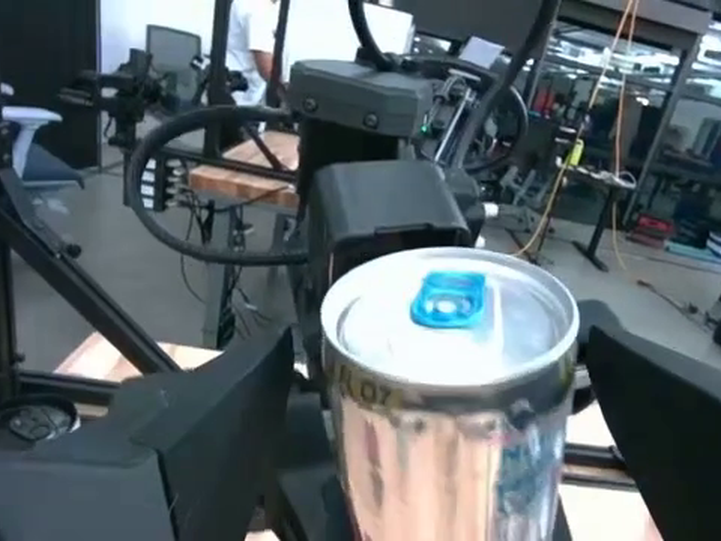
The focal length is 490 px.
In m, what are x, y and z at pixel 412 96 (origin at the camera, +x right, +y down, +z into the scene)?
(0.021, -0.070, 0.195)

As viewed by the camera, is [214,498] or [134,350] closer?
[214,498]

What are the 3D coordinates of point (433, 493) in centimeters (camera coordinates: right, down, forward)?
(1.4, 4.3, 9.2)

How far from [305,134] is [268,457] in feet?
0.50

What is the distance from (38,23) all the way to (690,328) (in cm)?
474.0

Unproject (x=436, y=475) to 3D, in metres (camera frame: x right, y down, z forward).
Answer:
(0.014, 0.038, 0.091)

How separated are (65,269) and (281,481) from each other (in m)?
0.37

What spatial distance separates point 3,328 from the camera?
46.5 cm

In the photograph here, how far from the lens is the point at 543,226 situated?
14.185 ft

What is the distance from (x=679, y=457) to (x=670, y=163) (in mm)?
5282

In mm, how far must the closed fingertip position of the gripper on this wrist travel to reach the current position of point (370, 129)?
120

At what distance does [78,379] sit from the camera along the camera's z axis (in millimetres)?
556

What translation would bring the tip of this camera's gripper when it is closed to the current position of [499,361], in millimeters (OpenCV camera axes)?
(5, 0, -18)

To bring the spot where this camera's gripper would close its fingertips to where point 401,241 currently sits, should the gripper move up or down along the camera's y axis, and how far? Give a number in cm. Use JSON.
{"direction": "up", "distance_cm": 2.7}

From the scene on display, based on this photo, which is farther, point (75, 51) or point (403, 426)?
point (75, 51)

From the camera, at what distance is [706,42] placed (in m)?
4.05

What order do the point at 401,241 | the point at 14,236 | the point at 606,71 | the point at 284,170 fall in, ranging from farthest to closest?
the point at 606,71
the point at 284,170
the point at 14,236
the point at 401,241

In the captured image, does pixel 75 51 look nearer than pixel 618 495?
No

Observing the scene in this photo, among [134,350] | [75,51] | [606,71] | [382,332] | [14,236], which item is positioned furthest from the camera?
[606,71]

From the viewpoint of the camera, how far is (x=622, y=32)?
4034 mm

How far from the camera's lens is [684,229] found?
14.787 feet

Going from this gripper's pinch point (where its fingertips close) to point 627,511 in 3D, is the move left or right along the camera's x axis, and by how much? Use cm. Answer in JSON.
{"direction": "right", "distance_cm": 24.9}

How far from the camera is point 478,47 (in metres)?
3.63

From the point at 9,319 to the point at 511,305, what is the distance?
506mm

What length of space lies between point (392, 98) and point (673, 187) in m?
5.23

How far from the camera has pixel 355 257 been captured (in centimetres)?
15.2

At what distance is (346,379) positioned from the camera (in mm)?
93
